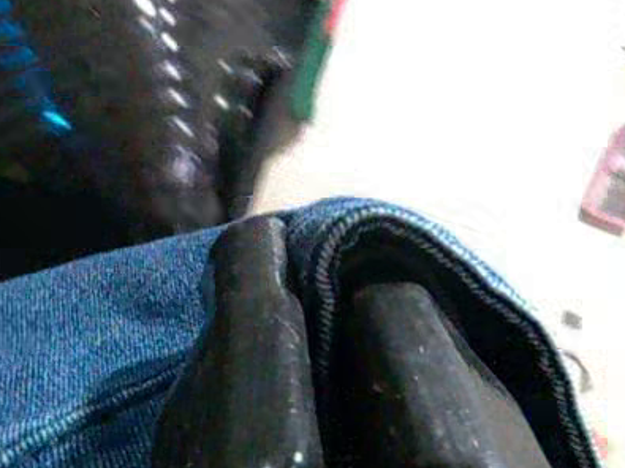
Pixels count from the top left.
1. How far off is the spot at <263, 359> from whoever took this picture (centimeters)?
Its depth is about 6.2 cm.
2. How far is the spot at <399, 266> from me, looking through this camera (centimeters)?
8.1 cm, roughly.
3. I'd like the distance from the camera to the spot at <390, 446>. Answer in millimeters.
I'd estimate 62 mm.
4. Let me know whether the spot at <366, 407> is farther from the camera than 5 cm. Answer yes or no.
Yes.
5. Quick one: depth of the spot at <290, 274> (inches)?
The spot at <290, 274> sits about 3.0 in away.
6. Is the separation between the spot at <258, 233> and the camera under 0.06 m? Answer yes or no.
No.
